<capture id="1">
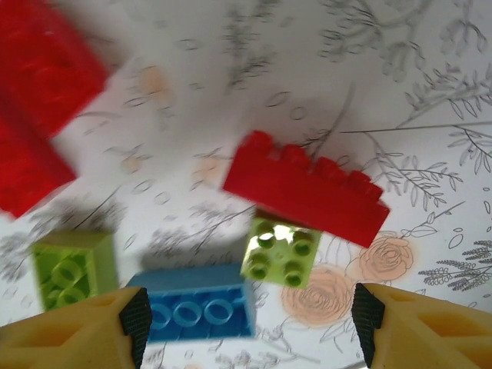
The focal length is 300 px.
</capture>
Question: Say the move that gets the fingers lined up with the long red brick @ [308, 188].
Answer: Right 2.2 centimeters; up 2.2 centimeters

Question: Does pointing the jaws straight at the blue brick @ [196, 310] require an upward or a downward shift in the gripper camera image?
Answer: Down

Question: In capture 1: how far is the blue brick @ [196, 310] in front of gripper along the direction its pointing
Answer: Roughly 3.8 centimeters

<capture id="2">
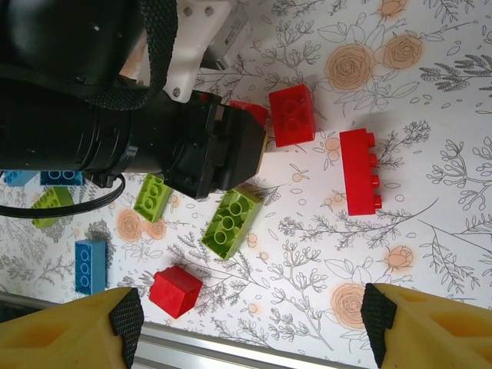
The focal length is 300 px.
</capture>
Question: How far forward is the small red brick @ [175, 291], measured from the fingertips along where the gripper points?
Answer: Roughly 15.3 centimeters

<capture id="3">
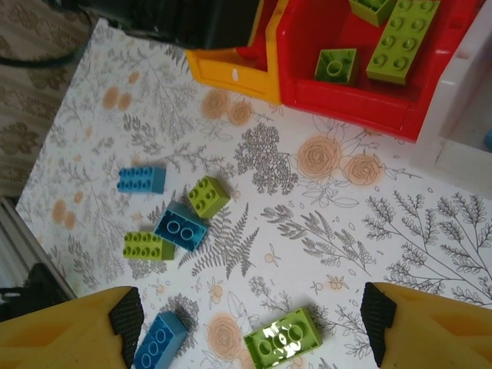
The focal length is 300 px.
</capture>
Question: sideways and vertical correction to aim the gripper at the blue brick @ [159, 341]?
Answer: Left 9.0 centimeters; down 20.0 centimeters

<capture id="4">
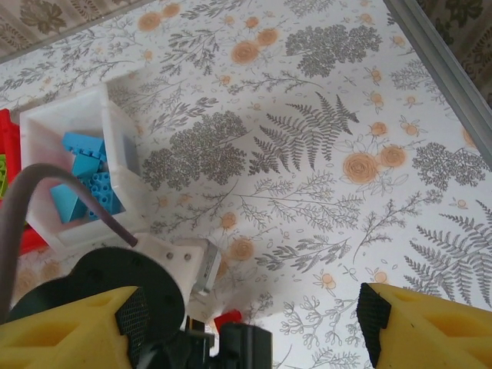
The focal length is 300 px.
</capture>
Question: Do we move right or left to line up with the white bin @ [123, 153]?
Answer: Left

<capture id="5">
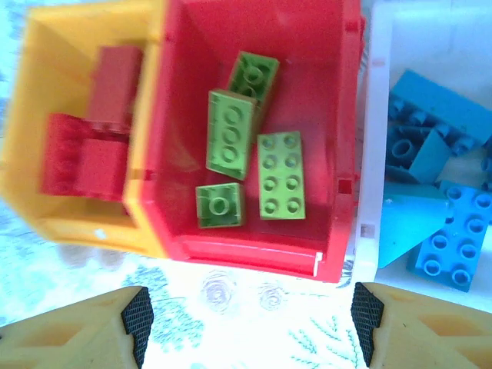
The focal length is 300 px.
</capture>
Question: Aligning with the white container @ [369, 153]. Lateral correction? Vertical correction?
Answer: Right 6.0 centimeters; up 2.2 centimeters

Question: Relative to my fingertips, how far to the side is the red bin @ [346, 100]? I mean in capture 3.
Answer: Right 7.5 centimeters

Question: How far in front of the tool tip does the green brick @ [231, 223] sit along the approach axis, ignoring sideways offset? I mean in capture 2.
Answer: Roughly 17.4 centimeters

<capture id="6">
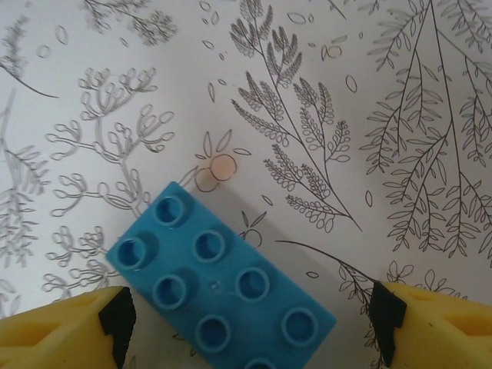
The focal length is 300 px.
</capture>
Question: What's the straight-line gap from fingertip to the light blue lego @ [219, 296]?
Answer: Roughly 1.4 centimeters

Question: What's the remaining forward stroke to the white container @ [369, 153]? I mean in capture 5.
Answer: Roughly 7.3 centimeters

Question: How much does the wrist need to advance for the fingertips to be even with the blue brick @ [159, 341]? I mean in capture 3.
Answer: Roughly 13.7 centimeters

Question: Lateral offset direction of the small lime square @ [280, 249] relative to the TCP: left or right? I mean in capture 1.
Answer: Right

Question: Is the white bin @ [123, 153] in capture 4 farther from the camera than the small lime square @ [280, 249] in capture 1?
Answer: Yep

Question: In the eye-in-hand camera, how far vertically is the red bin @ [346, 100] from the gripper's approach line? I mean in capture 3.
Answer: Up 3.3 centimeters

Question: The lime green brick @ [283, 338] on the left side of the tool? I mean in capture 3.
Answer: Nope

